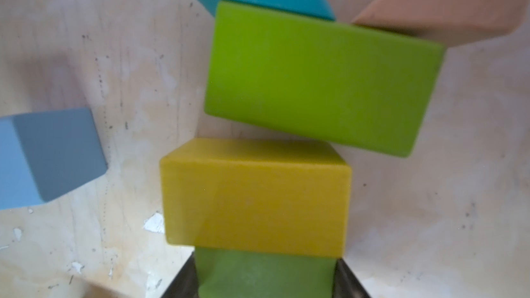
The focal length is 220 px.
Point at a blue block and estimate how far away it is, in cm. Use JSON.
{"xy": [32, 156], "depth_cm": 7.4}
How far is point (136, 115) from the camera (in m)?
0.10
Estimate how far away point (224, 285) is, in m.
0.08
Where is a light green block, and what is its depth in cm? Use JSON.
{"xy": [265, 278], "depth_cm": 7.5}
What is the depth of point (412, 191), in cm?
9.3
